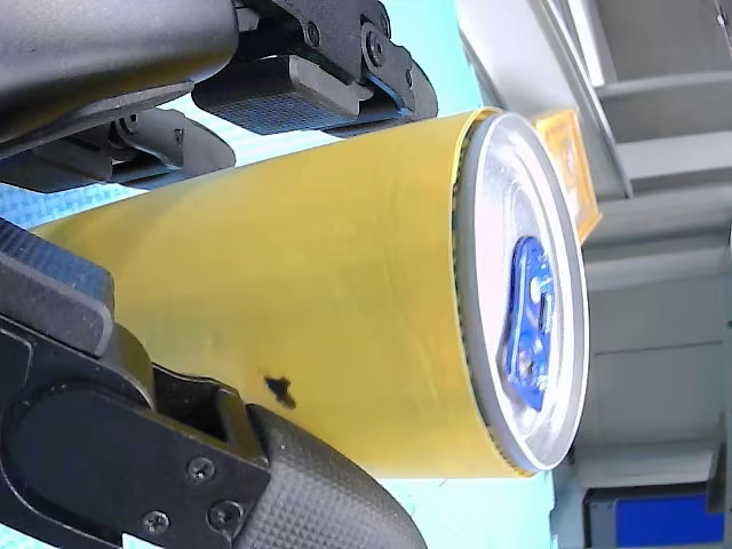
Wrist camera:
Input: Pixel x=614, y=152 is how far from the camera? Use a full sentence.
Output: Seen from the camera, pixel x=614, y=152 lies at a depth of 7.1 feet.
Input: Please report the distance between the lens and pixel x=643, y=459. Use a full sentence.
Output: From the viewpoint of this photo, pixel x=643, y=459 is 7.9 feet away.
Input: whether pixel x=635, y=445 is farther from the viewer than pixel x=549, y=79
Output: Yes.
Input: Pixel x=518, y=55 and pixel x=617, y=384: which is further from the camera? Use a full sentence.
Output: Comparing pixel x=518, y=55 with pixel x=617, y=384, the object at greater depth is pixel x=617, y=384.
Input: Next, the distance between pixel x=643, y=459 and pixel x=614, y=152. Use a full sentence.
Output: Pixel x=614, y=152 lies at a distance from pixel x=643, y=459 of about 3.4 feet.
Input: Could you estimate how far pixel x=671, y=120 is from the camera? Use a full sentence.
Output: Pixel x=671, y=120 sits 7.7 feet from the camera.
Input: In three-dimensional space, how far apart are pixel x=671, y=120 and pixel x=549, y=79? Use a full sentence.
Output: distance from pixel x=671, y=120 to pixel x=549, y=79 is roughly 2.3 feet
